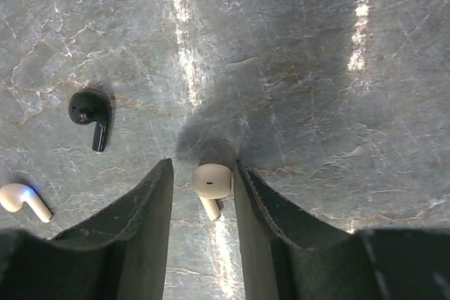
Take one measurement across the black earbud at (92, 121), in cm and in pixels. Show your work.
True size ≈ 1.6 cm
Endpoints: (73, 121), (110, 121)
Apparent size = 110 - 73 = 37 px
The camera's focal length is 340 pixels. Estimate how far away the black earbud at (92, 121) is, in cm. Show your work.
Distance from the camera = focal length × true size / apparent size = 340 × 1.6 / 37 = 14.7 cm
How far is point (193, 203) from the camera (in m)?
0.168
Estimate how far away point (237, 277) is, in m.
0.183
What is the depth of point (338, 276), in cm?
4.2
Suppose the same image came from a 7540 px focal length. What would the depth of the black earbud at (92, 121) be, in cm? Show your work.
Distance from the camera = focal length × true size / apparent size = 7540 × 1.6 / 37 = 326.1 cm
